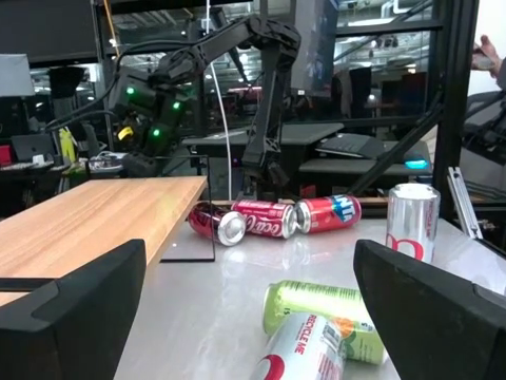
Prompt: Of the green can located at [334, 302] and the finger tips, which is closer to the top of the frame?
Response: the finger tips

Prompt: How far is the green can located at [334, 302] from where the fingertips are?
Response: ~265 millimetres

